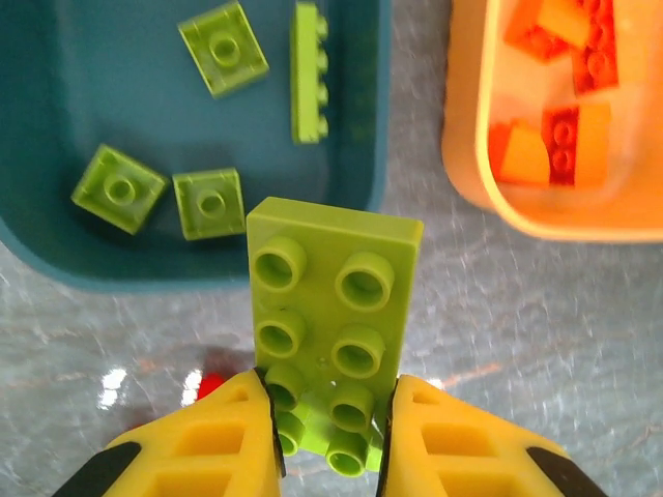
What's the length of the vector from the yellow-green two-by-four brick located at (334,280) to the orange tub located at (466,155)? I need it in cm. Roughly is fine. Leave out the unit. 16
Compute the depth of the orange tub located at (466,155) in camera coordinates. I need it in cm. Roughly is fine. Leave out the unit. 20
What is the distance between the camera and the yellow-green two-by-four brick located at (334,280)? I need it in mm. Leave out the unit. 73
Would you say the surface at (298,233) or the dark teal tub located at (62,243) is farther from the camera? dark teal tub located at (62,243)
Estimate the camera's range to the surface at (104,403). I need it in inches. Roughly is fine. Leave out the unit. 10
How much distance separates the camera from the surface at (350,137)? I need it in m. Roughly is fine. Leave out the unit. 0.21
